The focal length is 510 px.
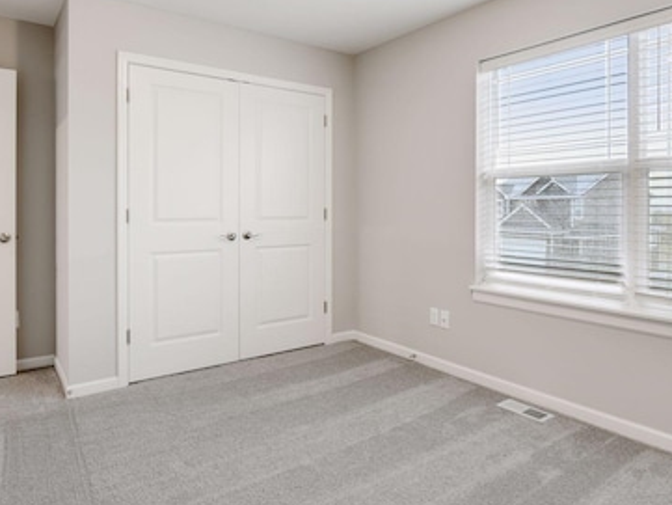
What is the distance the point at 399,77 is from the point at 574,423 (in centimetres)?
267

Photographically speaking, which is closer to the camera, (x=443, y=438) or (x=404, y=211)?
(x=443, y=438)

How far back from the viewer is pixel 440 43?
3.56 m

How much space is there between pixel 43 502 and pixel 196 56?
109 inches

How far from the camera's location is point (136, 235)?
11.2 feet

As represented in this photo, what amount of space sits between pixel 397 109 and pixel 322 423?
2421 millimetres

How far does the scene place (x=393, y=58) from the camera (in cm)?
397

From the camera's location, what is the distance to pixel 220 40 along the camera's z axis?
11.9ft

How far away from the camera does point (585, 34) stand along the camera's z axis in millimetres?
2727

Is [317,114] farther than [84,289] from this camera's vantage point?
Yes

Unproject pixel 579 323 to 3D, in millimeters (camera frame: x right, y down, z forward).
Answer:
(1351, 380, 2863)

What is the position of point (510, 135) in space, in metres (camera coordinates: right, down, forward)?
(1.13, -0.76, 3.23)

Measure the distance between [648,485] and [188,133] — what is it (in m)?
3.26

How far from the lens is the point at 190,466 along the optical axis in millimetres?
2396

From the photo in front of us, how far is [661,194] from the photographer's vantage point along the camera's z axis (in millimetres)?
2536

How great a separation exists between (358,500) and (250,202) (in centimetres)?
236

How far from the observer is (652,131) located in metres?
2.54

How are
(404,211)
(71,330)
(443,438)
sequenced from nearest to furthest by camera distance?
(443,438)
(71,330)
(404,211)

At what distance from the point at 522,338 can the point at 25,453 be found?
2729mm

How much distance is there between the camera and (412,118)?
12.6 feet

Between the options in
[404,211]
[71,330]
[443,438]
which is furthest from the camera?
[404,211]

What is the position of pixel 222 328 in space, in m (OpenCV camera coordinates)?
(-0.84, 0.55, 3.84)

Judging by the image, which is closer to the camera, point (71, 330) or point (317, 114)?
point (71, 330)
